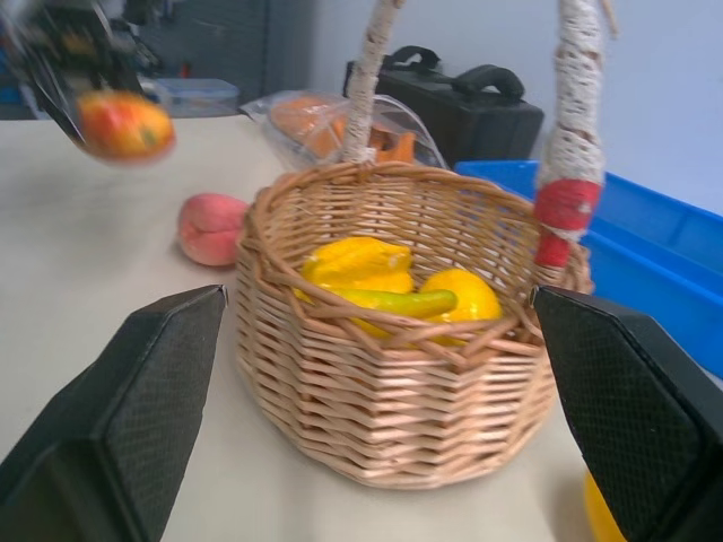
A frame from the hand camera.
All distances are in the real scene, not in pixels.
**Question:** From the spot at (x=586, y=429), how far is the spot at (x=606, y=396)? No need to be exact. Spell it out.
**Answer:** one centimetre

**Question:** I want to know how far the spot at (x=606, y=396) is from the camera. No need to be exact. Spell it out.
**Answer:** seven centimetres

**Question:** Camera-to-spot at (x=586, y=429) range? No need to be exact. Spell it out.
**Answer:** eight centimetres

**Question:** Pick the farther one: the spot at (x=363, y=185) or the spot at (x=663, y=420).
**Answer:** the spot at (x=363, y=185)

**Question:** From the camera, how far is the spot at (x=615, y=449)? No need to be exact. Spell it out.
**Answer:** seven centimetres

